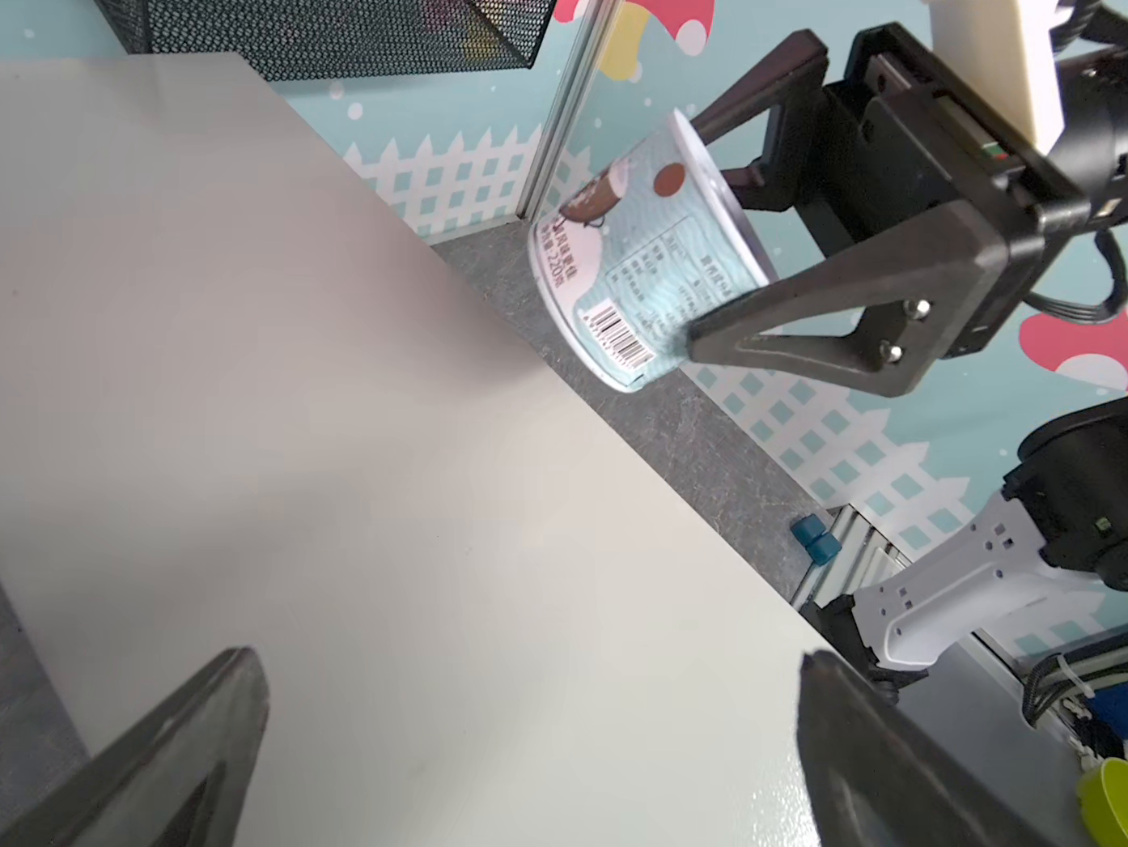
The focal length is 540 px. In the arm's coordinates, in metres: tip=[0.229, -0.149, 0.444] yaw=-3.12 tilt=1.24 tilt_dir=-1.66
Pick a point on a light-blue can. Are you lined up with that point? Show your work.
Light-blue can: at (643, 253)
Going straight down, the gripper lands at: (425, 781)
Error right in the picture ≈ 0.034 m
Error up in the picture ≈ 0.115 m
Picture right, in the arm's axes = (cos(yaw), sin(yaw)) = (cos(-3.12), sin(-3.12)) = (-1.000, -0.022)
Picture up, in the arm's axes = (-sin(yaw), cos(yaw)) = (0.022, -1.000)
Move = error right · picture right + error up · picture up = 0.034 · (-1.000, -0.022) + 0.115 · (0.022, -1.000) = (-0.031, -0.116) m
New position = tip + move = (0.229, -0.149) + (-0.031, -0.116) = (0.198, -0.265) m
Distance to move = √((-0.031)² + (-0.116)²) = 0.120 m
Lined up (within 0.02 m)? 0.120 ≥ 0.02, so no
